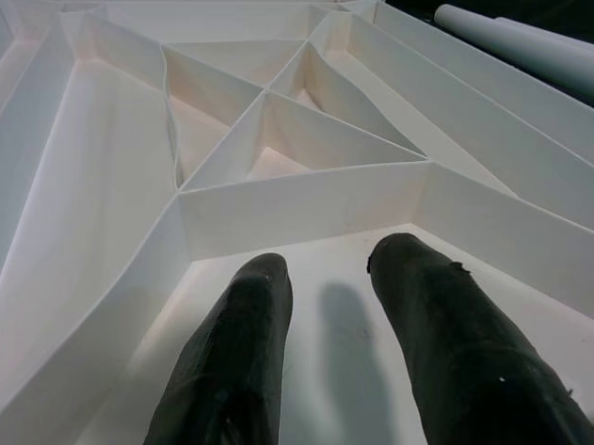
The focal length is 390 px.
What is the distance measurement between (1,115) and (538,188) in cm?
22.9

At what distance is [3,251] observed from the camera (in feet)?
0.430

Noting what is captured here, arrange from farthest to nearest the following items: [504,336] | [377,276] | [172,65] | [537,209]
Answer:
1. [172,65]
2. [537,209]
3. [377,276]
4. [504,336]

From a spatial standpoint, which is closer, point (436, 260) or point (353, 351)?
point (436, 260)

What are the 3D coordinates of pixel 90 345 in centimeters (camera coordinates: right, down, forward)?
(-5.2, 3.1, 9.7)

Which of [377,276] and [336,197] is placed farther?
[336,197]

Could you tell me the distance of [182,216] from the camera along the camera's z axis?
0.132 m

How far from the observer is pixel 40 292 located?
0.122m

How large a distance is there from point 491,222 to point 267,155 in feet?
0.341

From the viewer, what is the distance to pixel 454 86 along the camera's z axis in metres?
0.217

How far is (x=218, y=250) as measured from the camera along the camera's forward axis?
0.140m

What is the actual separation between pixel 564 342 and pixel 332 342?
0.080 m

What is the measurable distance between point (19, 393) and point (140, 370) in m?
0.033

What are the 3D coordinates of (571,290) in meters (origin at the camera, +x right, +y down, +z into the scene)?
(0.101, 0.025, 0.139)

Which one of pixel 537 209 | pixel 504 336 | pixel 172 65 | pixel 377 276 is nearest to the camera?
pixel 504 336

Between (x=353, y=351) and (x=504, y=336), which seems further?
(x=353, y=351)

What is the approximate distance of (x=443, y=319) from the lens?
0.066m

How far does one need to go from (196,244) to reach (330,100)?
0.421ft

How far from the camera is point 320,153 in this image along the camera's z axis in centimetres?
17.8

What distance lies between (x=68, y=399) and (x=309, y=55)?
0.696 feet

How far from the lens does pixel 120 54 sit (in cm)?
23.3

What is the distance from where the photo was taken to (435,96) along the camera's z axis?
0.229 meters

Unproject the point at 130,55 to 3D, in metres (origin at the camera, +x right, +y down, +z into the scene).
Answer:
(-0.099, -0.100, 0.227)
